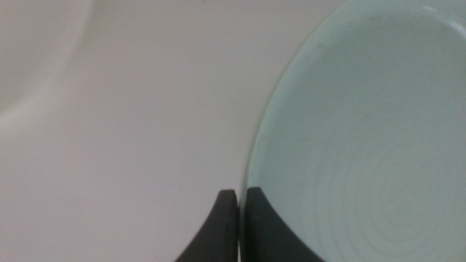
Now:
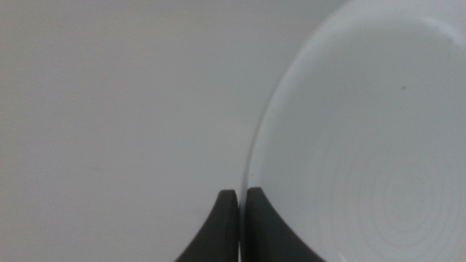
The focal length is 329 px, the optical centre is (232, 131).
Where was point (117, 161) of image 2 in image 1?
[86, 186]
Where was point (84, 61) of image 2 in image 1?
[34, 52]
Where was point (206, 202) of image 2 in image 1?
hidden
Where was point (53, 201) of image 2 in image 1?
[4, 242]
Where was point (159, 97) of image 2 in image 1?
[142, 96]
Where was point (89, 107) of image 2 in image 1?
[44, 115]
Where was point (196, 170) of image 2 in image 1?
[195, 194]
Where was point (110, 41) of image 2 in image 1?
[70, 21]
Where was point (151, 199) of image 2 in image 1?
[133, 236]
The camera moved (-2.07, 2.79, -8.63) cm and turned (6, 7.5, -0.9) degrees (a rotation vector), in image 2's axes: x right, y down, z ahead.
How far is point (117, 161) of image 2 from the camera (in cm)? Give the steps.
Same point in image 1: (86, 186)
Lens distortion: small
With the camera's turn undone = (86, 186) rotated by (-6, -7.5, 0.9) degrees = (25, 225)
Parallax in x = 25 - 117 = -92 px
Pixels from centre = 25 - 232 = -207 px
Depth = (focal length · move right - pixels from centre · move ahead) / parallax = (329 · (-2.07) - (-207) · (-8.63)) / (-92) = (-681.03 - 1786.41) / (-92) = -2467.44 / (-92) = 26.8 cm
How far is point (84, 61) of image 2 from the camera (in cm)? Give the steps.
Same point in image 1: (34, 52)
Lens distortion: small
With the camera's turn undone = (34, 52) rotated by (-6, -7.5, 0.9) degrees = (-24, 78)
Parallax in x = -24 - 84 = -108 px
Pixels from centre = -24 - 232 = -256 px
Depth = (focal length · move right - pixels from centre · move ahead) / parallax = (329 · (-2.07) - (-256) · (-8.63)) / (-108) = (-681.03 - 2209.28) / (-108) = -2890.31 / (-108) = 26.8 cm
